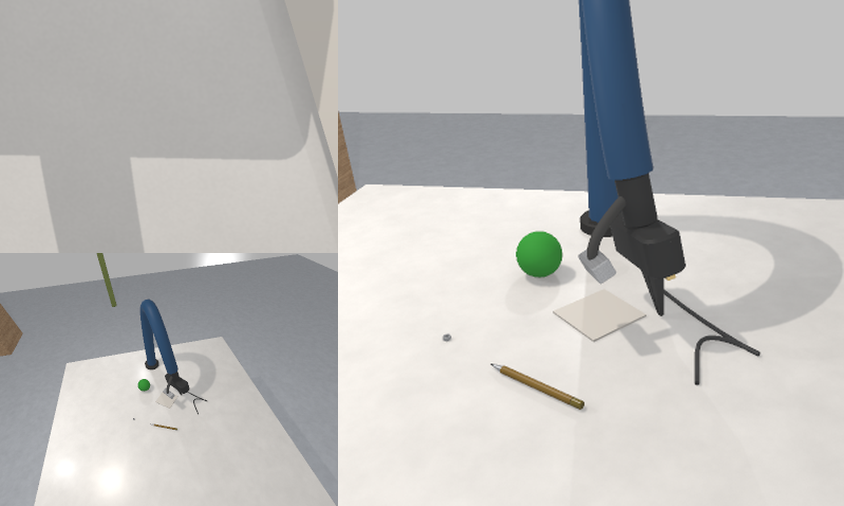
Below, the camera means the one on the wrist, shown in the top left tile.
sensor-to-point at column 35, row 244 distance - 4.6in.
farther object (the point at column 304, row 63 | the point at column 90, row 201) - The point at column 90, row 201.
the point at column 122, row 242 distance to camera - 4.4in.
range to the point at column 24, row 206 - 4.5in.
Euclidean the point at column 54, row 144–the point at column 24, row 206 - 0.6in.
